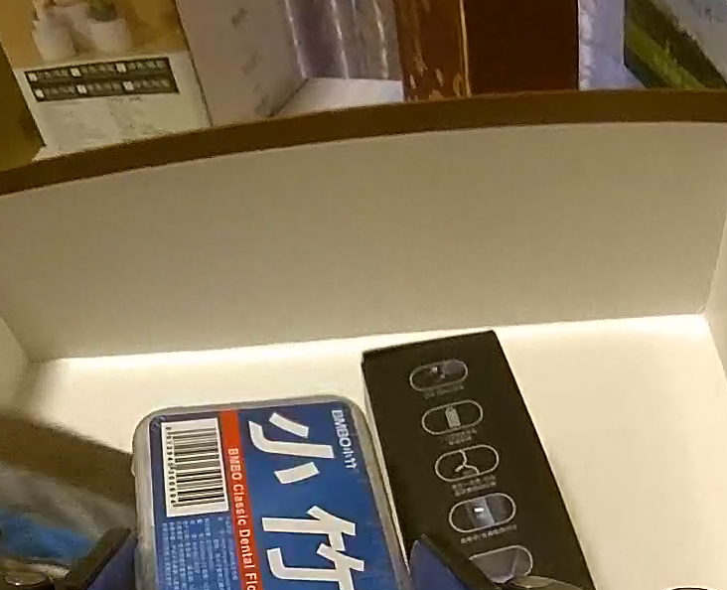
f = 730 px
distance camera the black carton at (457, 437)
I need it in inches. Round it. About 8 in from the camera.
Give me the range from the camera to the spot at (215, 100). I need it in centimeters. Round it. About 43 cm.
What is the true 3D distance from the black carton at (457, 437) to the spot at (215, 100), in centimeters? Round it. approx 30 cm
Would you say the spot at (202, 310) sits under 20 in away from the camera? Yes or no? Yes.
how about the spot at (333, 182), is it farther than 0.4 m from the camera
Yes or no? No.
